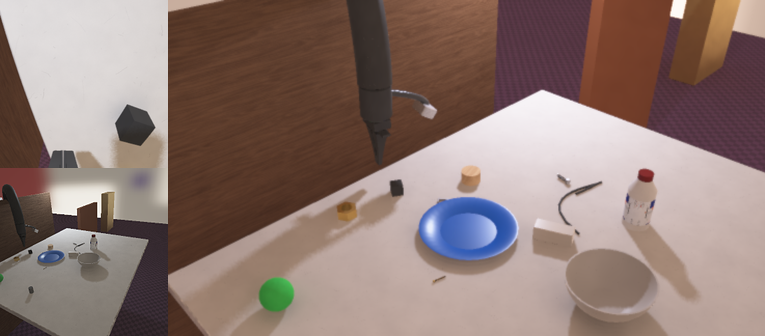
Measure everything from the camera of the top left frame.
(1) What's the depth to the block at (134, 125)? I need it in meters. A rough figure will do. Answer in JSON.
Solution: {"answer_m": 0.15}
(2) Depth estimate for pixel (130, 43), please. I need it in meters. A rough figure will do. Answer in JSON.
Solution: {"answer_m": 0.14}
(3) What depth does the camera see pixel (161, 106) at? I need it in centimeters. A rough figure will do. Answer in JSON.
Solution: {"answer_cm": 17}
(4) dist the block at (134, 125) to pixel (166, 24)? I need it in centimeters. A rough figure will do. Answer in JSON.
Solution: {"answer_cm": 9}
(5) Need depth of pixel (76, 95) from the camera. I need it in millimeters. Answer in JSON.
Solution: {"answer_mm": 161}
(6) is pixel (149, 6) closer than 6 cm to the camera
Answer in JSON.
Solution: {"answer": false}
